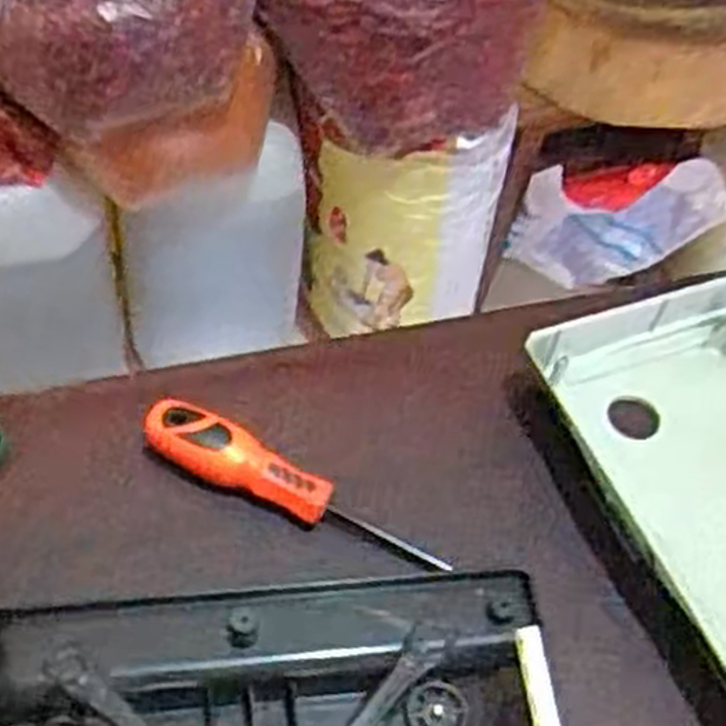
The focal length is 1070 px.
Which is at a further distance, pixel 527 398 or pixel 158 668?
pixel 527 398

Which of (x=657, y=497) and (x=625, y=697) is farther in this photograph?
(x=657, y=497)

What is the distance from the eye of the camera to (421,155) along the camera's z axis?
1.182 meters

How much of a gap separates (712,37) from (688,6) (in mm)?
49

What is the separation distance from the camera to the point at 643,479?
61.2cm

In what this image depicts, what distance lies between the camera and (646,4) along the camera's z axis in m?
1.303

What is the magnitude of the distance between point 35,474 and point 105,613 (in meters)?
0.115

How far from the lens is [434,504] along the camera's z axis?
1.968ft

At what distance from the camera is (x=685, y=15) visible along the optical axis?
1319mm

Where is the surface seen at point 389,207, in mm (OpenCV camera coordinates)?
(30, -181, 1269)

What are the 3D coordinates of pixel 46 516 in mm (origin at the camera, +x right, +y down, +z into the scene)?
(-164, 80, 542)

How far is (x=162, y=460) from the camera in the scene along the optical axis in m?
0.566

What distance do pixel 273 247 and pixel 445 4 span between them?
1.143 ft

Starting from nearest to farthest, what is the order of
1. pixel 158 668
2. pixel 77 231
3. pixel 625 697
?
pixel 158 668 < pixel 625 697 < pixel 77 231

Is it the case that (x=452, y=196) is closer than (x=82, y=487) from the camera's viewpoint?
No

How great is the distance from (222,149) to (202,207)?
7.6 cm

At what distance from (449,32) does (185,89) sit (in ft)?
0.882

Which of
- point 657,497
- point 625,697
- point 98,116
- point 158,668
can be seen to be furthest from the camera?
point 98,116

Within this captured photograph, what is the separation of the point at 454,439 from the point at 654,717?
0.180 m

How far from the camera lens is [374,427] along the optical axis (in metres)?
0.617

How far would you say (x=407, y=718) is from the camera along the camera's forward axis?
19.16 inches

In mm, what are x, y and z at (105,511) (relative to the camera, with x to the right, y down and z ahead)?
(-135, 78, 549)

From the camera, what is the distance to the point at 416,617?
495mm
